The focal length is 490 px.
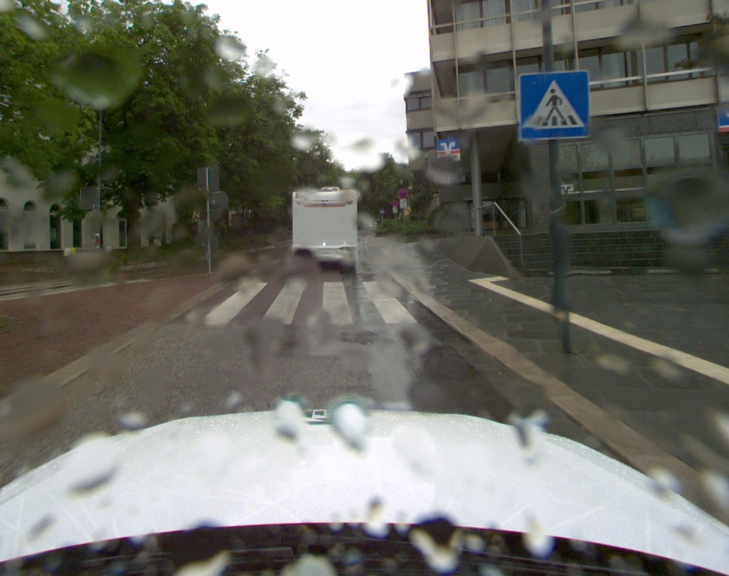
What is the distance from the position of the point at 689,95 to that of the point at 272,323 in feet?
69.2

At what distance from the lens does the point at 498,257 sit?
1280cm

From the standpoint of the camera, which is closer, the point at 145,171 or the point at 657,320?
the point at 657,320

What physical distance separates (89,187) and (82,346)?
13155 mm

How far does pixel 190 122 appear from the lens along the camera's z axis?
20032 mm

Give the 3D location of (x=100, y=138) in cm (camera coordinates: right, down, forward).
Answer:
(-986, -541, 1684)

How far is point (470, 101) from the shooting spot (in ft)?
18.4

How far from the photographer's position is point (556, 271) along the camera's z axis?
1187 centimetres

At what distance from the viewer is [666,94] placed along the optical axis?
20.7m

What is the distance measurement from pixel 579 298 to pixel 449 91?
4.69 metres

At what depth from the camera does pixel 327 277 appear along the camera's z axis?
557 inches

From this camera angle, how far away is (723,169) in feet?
56.8

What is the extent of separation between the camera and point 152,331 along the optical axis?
701 cm

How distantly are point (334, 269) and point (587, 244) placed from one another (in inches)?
301

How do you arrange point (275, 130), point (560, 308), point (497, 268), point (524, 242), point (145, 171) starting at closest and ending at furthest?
point (560, 308)
point (497, 268)
point (524, 242)
point (145, 171)
point (275, 130)

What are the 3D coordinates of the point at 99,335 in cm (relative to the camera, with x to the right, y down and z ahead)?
(-374, 65, 671)

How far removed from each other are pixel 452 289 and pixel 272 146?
1800cm

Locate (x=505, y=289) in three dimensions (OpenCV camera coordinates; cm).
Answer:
(271, -1, 1017)

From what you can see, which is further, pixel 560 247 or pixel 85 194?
pixel 85 194

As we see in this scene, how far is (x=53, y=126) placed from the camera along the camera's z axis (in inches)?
284

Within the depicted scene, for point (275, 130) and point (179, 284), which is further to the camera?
point (275, 130)

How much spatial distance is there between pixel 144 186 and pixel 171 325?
1782 centimetres

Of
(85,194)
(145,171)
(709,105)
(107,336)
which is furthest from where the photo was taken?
(709,105)
